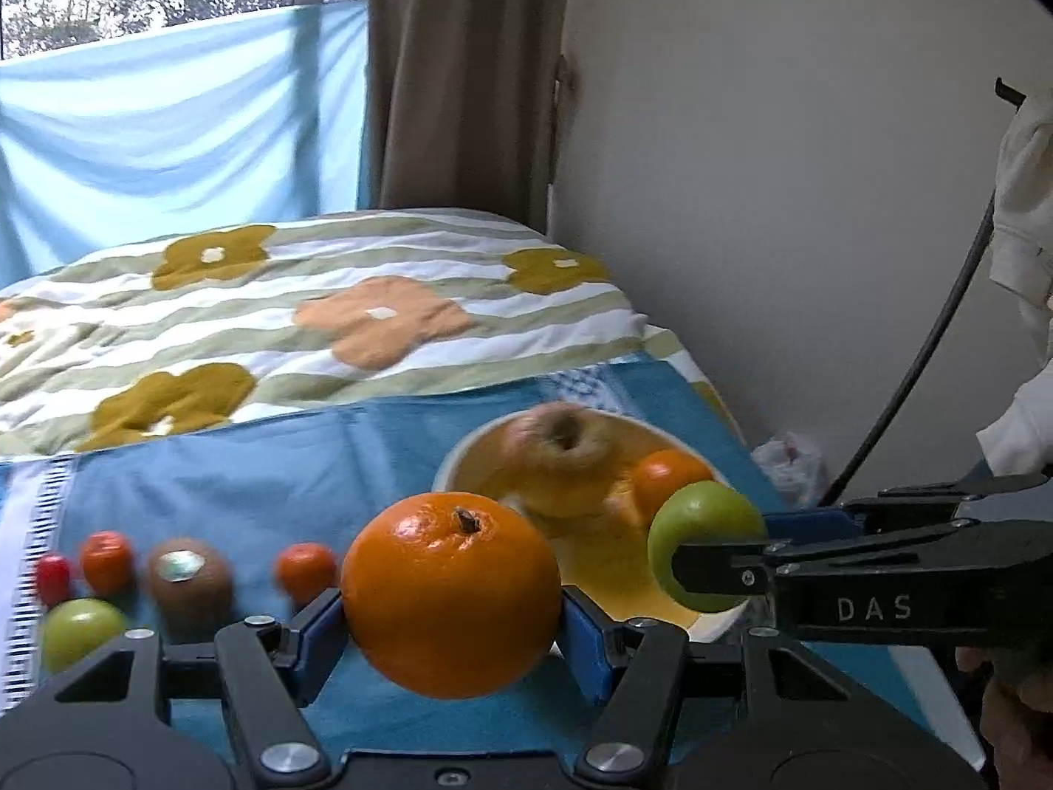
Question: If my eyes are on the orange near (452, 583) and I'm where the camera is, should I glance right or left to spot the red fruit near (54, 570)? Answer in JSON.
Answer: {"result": "left"}

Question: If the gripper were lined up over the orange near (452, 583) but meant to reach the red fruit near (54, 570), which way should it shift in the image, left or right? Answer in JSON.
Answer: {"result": "left"}

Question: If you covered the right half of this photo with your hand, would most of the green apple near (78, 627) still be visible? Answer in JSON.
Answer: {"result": "yes"}

